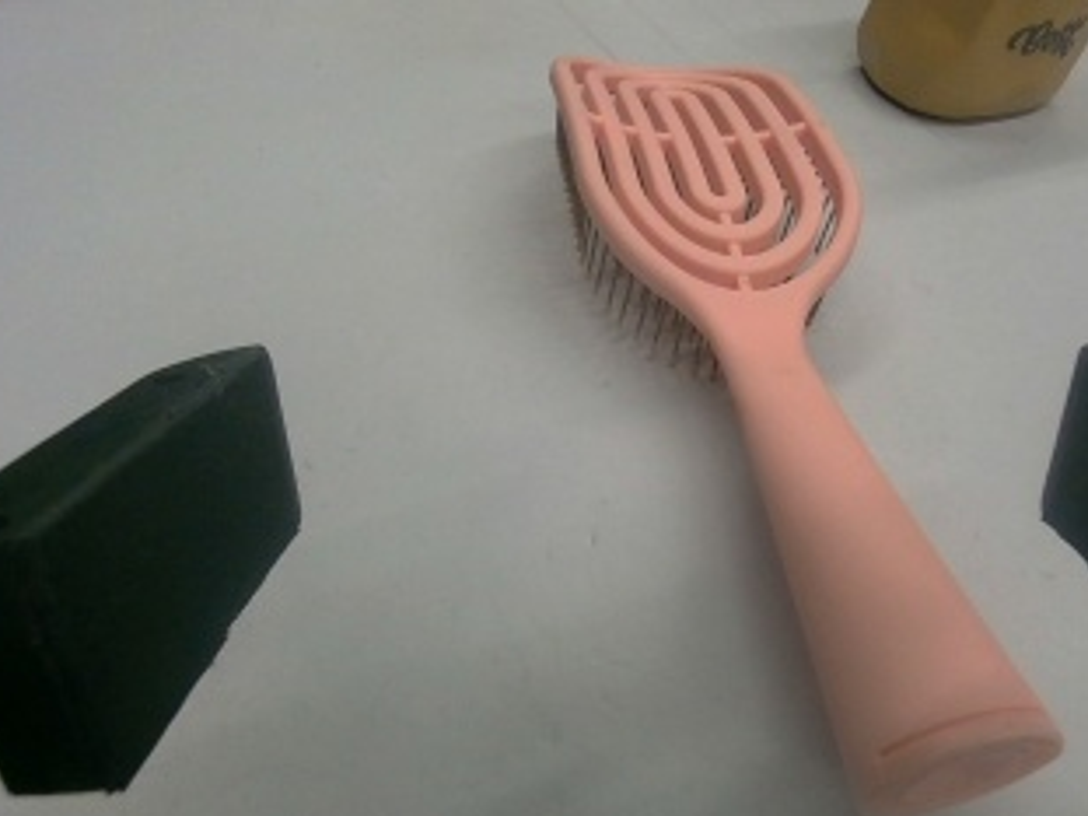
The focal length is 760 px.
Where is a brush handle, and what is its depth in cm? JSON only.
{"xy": [939, 719], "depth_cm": 10.6}
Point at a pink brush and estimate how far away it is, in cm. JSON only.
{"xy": [708, 169], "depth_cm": 19.8}
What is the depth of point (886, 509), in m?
0.13
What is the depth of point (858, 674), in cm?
11.6
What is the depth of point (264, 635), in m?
0.14
